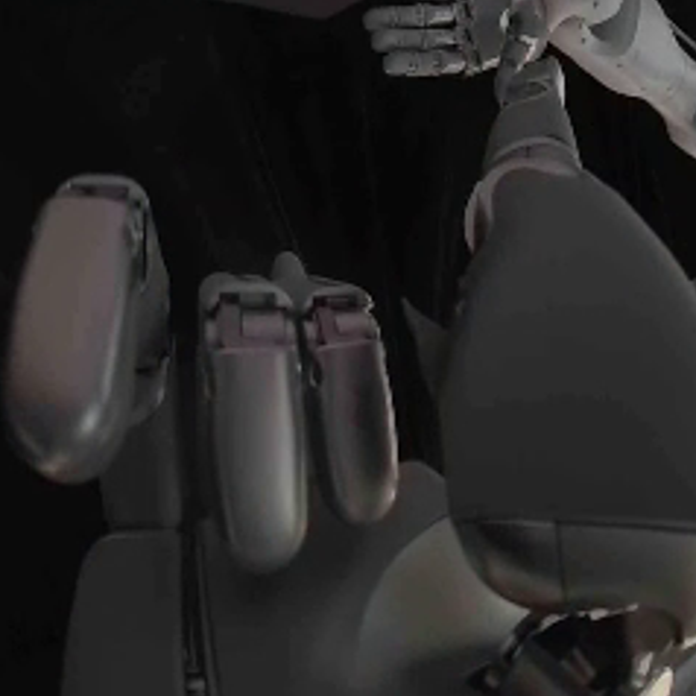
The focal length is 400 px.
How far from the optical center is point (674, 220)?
1139 mm

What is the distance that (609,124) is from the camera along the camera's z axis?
1.11m

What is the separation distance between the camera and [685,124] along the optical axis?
0.39 metres

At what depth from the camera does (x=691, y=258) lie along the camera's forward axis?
1156 millimetres
